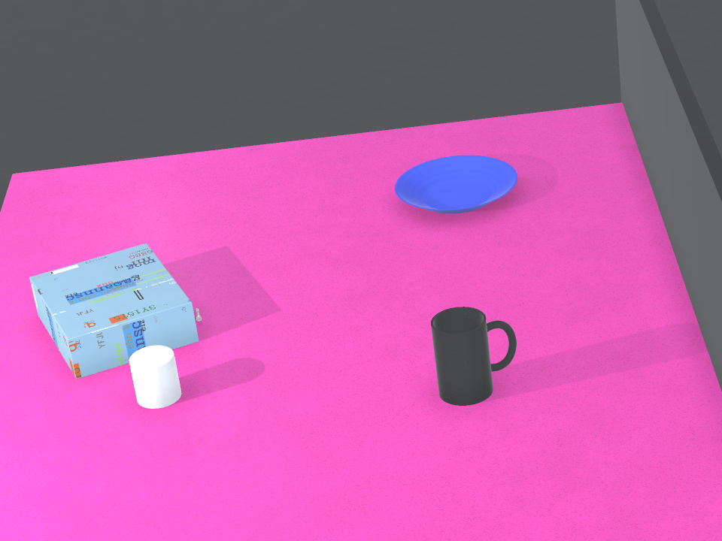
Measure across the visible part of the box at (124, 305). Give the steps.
Real span ≈ 19.4 cm
Edges: (47, 330), (181, 288)
Span in pixels = sqrt((181 - 47)^2 + (330 - 288)^2) = 140 px
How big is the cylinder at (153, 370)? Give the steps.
Real span ≈ 7.9 cm
Edges: (149, 346), (161, 407)
Span in pixels = sqrt((161 - 149)^2 + (407 - 346)^2) = 62 px
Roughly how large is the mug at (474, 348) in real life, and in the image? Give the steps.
Real span ≈ 11.7 cm
Edges: (470, 307), (481, 401)
Span in pixels = sqrt((481 - 470)^2 + (401 - 307)^2) = 95 px
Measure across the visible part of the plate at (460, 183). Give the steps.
Real span ≈ 18.1 cm
Edges: (395, 190), (517, 178)
Span in pixels = sqrt((517 - 395)^2 + (190 - 178)^2) = 123 px
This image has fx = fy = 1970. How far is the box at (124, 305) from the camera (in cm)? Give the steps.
Depth = focal length * real span / span in pixels = 1970 * 19.4 / 140 = 273.0 cm
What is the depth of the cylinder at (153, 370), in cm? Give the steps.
Depth = focal length * real span / span in pixels = 1970 * 7.9 / 62 = 251.0 cm
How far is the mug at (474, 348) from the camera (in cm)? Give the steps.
Depth = focal length * real span / span in pixels = 1970 * 11.7 / 95 = 242.6 cm
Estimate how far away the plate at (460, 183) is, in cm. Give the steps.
Depth = focal length * real span / span in pixels = 1970 * 18.1 / 123 = 289.9 cm
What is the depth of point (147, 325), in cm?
260.1
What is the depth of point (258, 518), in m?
2.27
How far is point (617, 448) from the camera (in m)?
2.30
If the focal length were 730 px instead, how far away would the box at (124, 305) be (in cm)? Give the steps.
Depth = focal length * real span / span in pixels = 730 * 19.4 / 140 = 101.2 cm
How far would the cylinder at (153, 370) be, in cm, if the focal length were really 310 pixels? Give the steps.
Depth = focal length * real span / span in pixels = 310 * 7.9 / 62 = 39.5 cm
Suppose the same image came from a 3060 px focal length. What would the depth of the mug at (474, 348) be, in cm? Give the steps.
Depth = focal length * real span / span in pixels = 3060 * 11.7 / 95 = 376.9 cm
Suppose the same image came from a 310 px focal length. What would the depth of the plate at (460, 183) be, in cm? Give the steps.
Depth = focal length * real span / span in pixels = 310 * 18.1 / 123 = 45.6 cm
